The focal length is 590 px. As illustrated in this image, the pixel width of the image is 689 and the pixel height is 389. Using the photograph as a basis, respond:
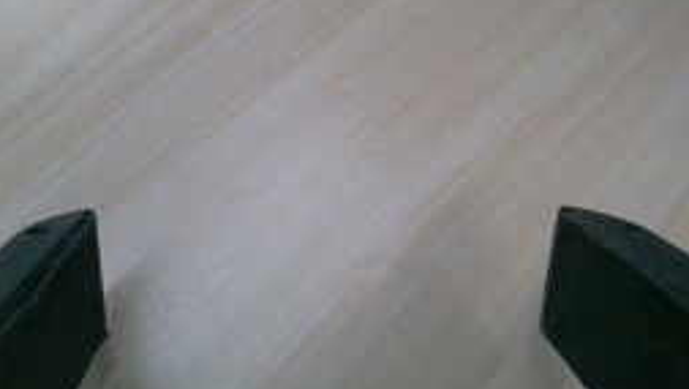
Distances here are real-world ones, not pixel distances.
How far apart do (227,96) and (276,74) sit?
0.043 ft

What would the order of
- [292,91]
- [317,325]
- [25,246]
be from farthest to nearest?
[292,91]
[317,325]
[25,246]

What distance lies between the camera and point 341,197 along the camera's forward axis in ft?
0.42

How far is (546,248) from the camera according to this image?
0.13 meters

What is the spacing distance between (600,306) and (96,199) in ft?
0.31

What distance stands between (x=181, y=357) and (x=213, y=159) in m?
0.04

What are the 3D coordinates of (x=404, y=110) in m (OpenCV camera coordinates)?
(0.013, -0.020, 0.141)

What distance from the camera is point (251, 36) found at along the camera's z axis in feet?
0.47

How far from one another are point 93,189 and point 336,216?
2.03 inches

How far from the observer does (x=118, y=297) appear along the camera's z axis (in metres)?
0.11

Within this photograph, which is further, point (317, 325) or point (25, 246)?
point (317, 325)

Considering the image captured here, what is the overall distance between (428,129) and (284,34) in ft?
0.14

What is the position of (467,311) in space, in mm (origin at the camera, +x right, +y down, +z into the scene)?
(24, 24, 122)

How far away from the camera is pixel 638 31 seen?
16.3cm

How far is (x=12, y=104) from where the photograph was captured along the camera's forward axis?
12.4 centimetres

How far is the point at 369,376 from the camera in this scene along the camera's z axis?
0.11 m

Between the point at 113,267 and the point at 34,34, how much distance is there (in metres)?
0.06

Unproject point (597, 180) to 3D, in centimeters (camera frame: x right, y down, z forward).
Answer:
(5.6, -0.3, 14.1)

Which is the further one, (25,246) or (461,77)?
(461,77)

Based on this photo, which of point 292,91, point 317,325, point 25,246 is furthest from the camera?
point 292,91

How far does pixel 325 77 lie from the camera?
5.55 inches

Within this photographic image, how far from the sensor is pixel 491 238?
13.0 cm

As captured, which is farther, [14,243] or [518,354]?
[518,354]
